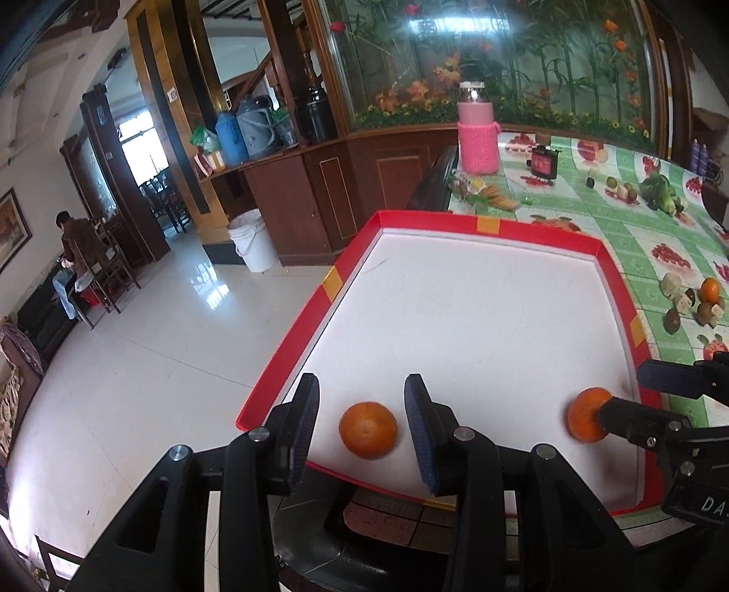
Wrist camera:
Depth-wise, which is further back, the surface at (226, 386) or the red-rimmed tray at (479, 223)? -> The surface at (226, 386)
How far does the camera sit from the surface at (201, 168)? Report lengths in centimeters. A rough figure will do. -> Approx. 146 cm
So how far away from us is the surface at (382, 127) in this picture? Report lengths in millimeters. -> Approx. 1201 mm
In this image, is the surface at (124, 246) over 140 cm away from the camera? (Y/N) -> Y
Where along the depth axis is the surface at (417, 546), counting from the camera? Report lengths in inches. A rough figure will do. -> Approx. 4 in
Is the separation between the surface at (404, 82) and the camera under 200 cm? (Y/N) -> Y
